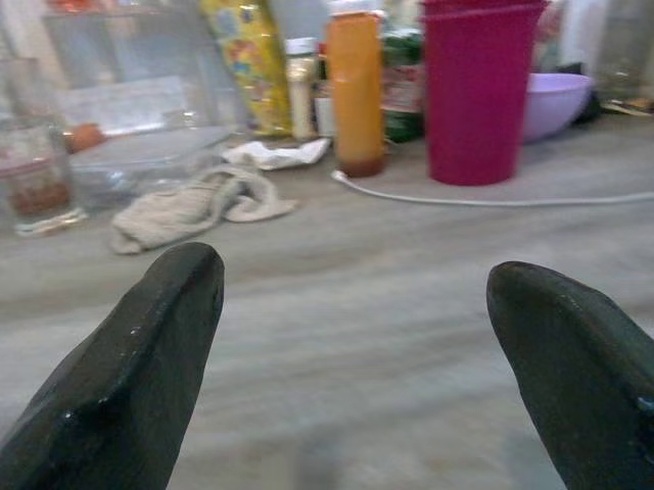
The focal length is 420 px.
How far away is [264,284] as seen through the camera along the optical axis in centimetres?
27.6

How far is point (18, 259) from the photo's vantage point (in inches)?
13.78

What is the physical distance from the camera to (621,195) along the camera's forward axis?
338 millimetres

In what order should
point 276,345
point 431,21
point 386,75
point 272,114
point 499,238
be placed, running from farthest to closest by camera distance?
point 272,114, point 386,75, point 431,21, point 499,238, point 276,345

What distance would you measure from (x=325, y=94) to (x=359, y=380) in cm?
42.5

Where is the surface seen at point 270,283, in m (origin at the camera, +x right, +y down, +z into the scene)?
(-0.040, 0.027, 0.276)

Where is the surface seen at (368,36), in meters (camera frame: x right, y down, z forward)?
(0.036, -0.194, 0.387)

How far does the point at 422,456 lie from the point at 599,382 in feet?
0.360

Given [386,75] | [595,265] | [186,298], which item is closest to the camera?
[186,298]

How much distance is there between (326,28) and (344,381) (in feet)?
1.097

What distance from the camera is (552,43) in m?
0.565

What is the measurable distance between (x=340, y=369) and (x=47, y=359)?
0.544 ft

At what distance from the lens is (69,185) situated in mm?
411

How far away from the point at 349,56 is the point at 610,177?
0.874ft

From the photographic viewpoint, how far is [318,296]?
0.256 metres

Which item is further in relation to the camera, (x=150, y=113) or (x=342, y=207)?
(x=150, y=113)

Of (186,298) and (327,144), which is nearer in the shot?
(186,298)

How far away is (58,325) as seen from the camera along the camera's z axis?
25.8 centimetres

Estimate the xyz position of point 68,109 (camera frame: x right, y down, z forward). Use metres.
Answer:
(-0.379, -0.192, 0.592)

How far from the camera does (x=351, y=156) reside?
1.421 feet

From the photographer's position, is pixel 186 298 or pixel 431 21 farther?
pixel 431 21

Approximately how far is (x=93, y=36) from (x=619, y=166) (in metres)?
0.691

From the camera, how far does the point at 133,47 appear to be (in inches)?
23.62
